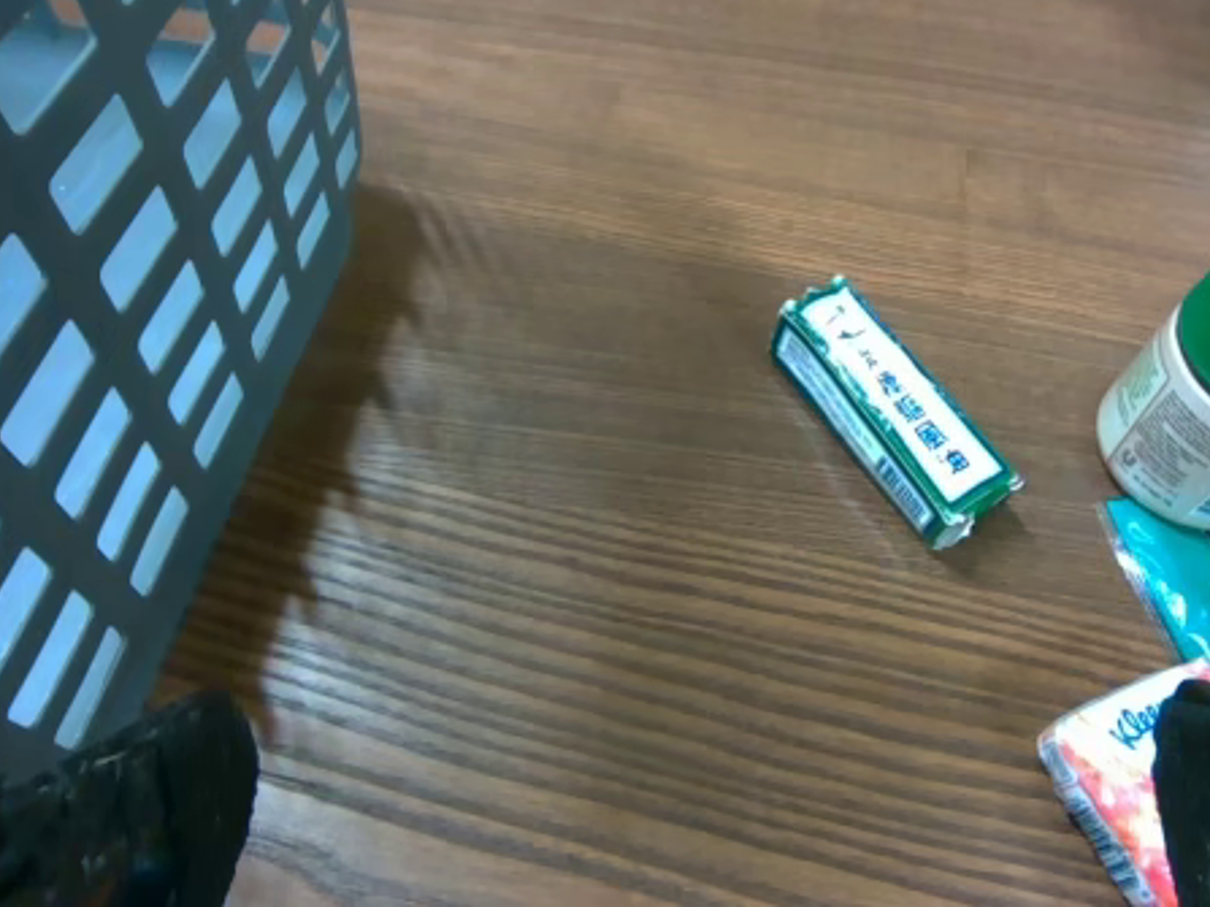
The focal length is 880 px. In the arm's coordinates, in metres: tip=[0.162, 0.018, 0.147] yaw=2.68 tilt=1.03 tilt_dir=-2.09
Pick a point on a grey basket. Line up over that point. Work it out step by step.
Grey basket: pixel (101, 96)
Going straight down, the gripper lands at: (644, 882)
Error right in the image ~ -0.110 m
Error up in the image ~ 0.111 m
Image right, in the arm's axes = (cos(yaw), sin(yaw)) = (cos(2.68), sin(2.68)) = (-0.895, 0.445)
Image up, in the arm's axes = (-sin(yaw), cos(yaw)) = (-0.445, -0.895)
Move = error right * image right + error up * image up = -0.110 * (-0.895, 0.445) + 0.111 * (-0.445, -0.895) = (0.049, -0.148) m
Goal = tip + move = (0.162, 0.018) + (0.049, -0.148) = (0.211, -0.130) m
Distance to move = sqrt(0.049**2 + (-0.148)**2) = 0.156 m
Lined up to begin with (within 0.02 m)? 0.156 >= 0.02, so no
